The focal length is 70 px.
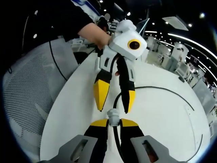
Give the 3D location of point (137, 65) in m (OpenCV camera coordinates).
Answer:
(0.185, -0.128, 0.464)

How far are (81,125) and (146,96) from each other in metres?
0.23

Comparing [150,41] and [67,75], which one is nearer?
[67,75]

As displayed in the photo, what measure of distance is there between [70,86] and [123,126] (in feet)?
0.71

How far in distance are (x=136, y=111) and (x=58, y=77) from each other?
0.28 m

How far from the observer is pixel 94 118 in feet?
0.52

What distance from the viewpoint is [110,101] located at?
0.21 meters

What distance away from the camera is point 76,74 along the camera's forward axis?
0.28 meters

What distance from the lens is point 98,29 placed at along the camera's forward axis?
19.7 cm

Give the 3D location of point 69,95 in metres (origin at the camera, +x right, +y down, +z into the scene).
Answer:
(-0.128, 0.033, 0.194)

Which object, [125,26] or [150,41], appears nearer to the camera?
[125,26]

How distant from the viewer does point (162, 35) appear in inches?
134.26

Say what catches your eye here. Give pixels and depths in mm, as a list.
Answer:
- gland (113, 116): 110 mm

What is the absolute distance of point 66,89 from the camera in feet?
0.68

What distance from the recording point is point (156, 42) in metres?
4.12

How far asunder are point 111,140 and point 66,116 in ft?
0.40

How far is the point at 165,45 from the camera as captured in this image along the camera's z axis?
3.75 metres

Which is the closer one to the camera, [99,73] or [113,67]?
[99,73]
